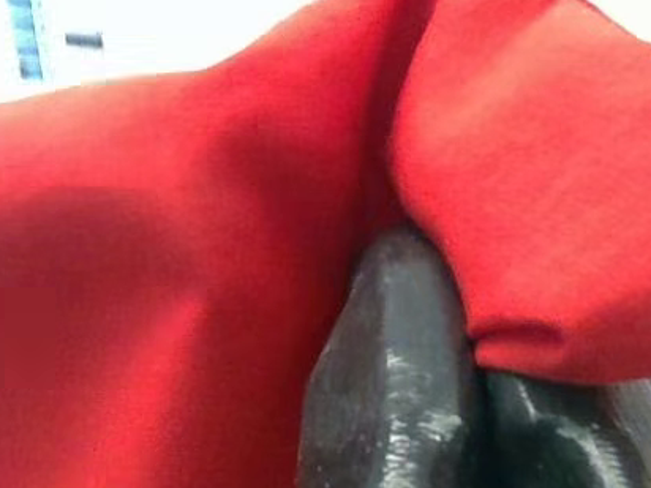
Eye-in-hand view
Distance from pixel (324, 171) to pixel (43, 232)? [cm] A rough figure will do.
3 centimetres
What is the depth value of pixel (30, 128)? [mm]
78 millimetres
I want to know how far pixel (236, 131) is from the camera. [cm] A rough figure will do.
8 centimetres
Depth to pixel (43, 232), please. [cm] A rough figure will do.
8 centimetres
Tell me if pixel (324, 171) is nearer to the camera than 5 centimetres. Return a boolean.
false
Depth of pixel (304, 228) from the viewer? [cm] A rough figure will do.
8 centimetres
